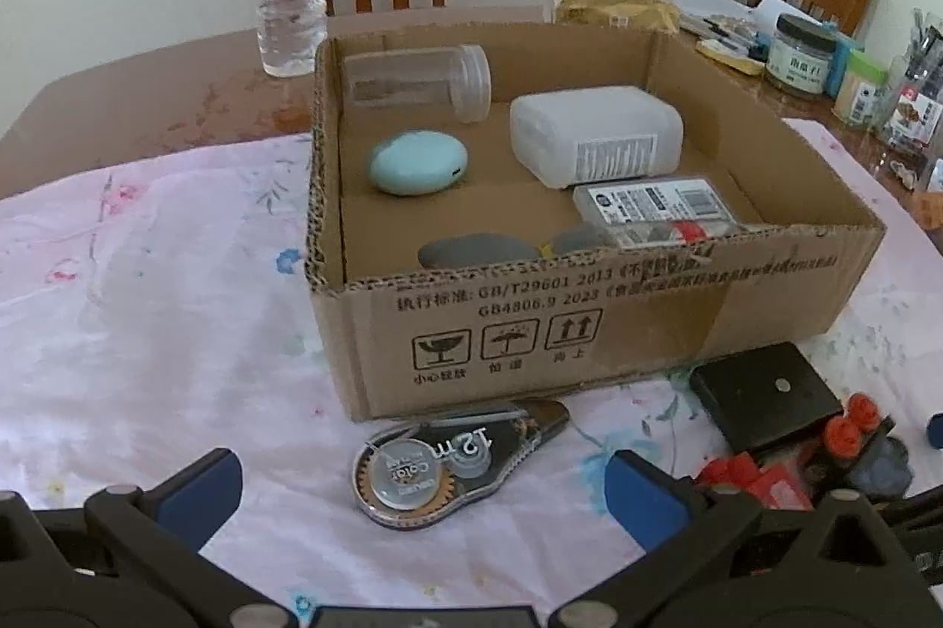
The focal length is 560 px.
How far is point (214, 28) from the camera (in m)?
1.08
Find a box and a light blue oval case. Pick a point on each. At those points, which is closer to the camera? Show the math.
Box: pixel (411, 337), depth ≈ 18.4 cm
Light blue oval case: pixel (419, 162), depth ≈ 28.4 cm
Comparison: 18.4 < 28.4
Closer to the camera: box
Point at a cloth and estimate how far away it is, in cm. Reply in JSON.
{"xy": [99, 328], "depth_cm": 25.4}
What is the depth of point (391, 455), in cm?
20.3
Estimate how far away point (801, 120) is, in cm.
41.6
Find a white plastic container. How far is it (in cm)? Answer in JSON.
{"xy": [594, 132], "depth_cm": 27.0}
